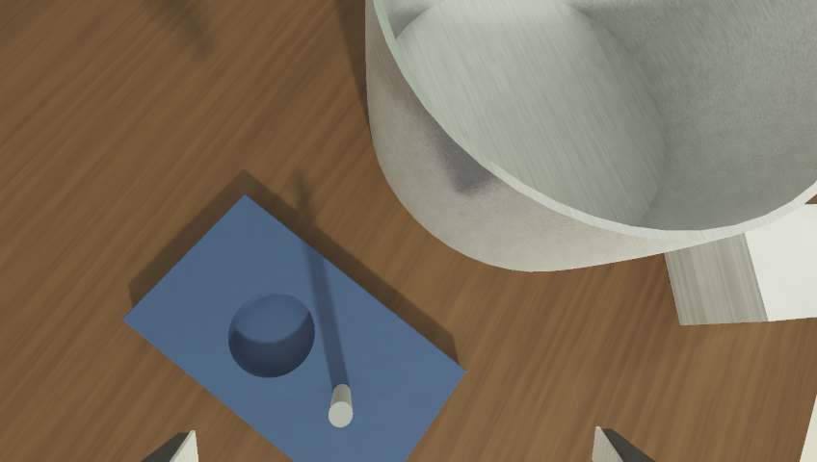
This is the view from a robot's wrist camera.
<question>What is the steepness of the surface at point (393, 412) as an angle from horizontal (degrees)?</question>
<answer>0</answer>
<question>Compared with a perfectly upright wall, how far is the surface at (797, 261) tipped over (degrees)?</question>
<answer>90</answer>
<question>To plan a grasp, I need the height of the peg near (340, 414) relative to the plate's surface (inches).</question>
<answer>2.5</answer>
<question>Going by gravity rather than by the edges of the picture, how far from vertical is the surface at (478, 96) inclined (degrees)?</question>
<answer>90</answer>
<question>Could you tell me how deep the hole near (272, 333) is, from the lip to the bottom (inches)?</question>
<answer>0.5</answer>
